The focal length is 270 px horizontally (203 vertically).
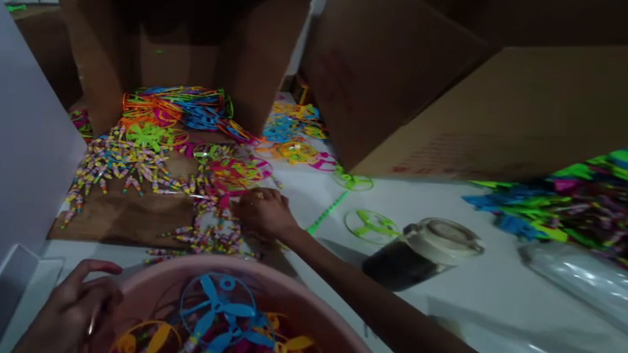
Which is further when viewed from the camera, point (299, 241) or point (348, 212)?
point (348, 212)

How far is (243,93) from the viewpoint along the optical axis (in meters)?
0.715

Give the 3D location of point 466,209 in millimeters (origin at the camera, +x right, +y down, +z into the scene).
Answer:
(310, 82, 854)

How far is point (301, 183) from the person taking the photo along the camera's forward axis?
73.3cm

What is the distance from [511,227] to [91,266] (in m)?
0.831

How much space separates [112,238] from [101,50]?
0.540m

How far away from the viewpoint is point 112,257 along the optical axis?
1.382 feet

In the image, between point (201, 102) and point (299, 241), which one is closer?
point (299, 241)

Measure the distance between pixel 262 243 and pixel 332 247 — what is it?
0.138 metres

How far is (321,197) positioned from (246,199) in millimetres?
183

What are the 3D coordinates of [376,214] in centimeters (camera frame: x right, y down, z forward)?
(11.5, 10.1, 72.5)

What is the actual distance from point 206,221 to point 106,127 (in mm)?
449

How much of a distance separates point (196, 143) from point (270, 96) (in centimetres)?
26.1

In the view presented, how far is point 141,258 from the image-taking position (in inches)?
17.60

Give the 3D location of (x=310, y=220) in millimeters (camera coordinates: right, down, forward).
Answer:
(-12, 119, 651)

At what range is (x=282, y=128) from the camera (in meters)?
0.900

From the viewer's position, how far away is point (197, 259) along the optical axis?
0.386 metres

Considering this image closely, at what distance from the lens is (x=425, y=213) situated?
79.5 centimetres

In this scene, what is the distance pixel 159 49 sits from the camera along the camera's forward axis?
752 mm

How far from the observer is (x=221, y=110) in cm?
76.8
